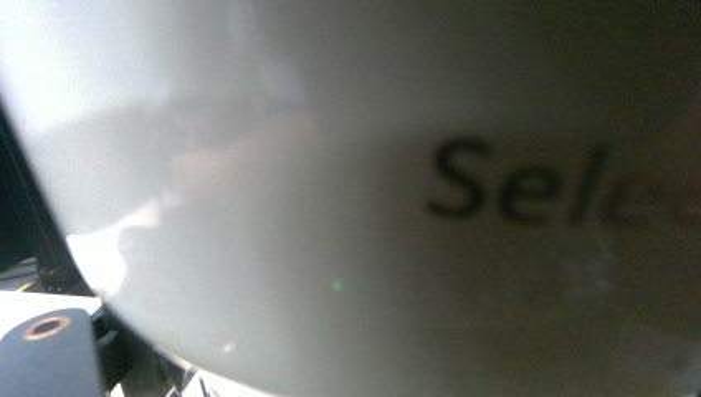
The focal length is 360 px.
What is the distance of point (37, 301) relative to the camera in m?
0.428
